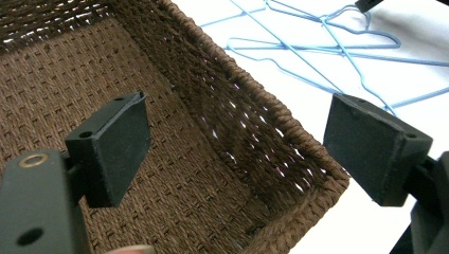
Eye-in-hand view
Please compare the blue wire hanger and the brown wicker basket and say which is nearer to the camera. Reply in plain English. The closer one is the brown wicker basket.
